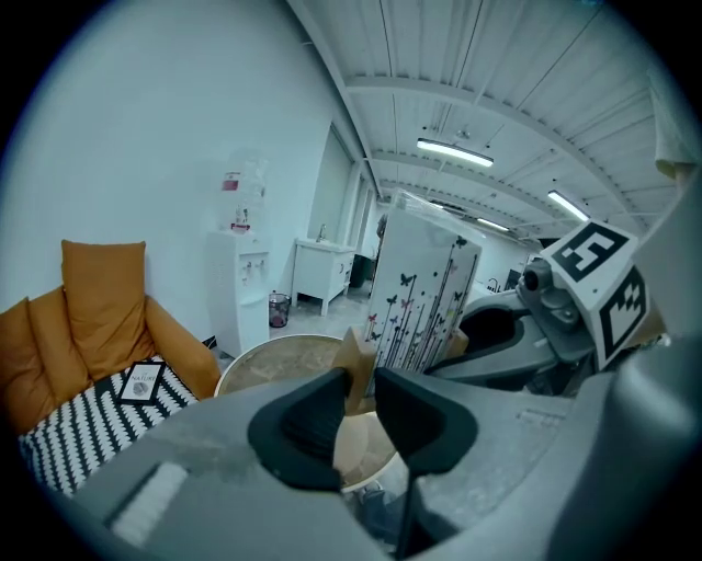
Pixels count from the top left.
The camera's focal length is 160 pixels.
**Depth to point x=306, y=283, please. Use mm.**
1785 millimetres

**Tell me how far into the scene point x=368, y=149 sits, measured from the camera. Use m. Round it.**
2.50 metres

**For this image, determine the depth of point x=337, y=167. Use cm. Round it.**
233 centimetres

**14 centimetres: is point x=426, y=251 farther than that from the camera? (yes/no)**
No

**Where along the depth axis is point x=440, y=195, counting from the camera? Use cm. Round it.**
382 centimetres

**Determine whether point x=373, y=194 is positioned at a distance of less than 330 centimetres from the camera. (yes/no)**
No

